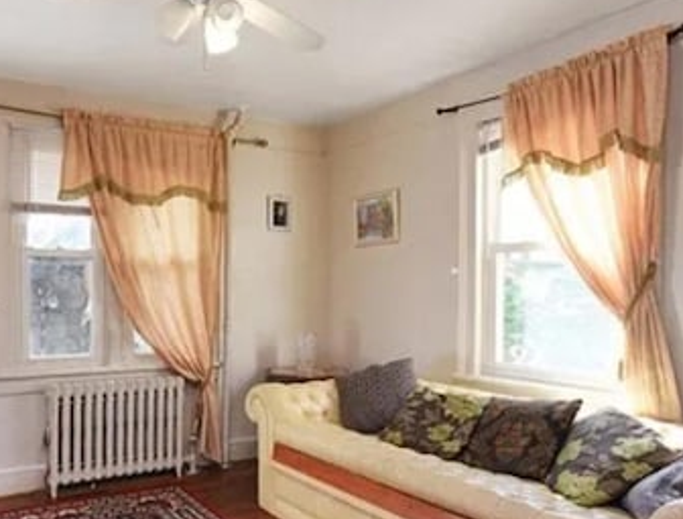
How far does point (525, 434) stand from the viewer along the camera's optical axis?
9.12 ft

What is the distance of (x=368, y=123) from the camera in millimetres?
4491

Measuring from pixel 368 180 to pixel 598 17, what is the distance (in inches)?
66.7

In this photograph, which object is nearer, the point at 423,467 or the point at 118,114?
the point at 423,467

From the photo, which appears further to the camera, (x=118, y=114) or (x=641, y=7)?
(x=118, y=114)

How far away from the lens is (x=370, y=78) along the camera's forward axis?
3.83 meters

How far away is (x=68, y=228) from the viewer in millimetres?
3703

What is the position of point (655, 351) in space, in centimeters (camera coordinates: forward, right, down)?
(287, 127, 39)

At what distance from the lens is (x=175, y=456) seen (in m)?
3.90

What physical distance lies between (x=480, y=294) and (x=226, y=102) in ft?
6.57

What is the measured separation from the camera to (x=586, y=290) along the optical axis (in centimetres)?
326

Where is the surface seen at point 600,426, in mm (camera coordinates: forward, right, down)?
(2631, 979, 654)

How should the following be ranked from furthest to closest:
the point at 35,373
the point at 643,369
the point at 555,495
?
the point at 35,373 → the point at 643,369 → the point at 555,495

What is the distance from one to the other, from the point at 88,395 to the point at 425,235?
2242 mm

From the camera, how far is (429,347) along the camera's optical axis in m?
3.94

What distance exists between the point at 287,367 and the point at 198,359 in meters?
0.71

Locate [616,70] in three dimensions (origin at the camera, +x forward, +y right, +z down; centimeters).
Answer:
(305, 115, -80)

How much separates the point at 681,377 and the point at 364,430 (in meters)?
1.41

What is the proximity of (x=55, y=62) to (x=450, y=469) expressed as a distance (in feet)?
9.24

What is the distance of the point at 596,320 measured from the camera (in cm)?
322

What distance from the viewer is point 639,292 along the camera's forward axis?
291 cm

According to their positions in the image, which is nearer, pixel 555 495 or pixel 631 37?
pixel 555 495

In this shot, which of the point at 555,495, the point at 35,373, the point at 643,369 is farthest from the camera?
the point at 35,373
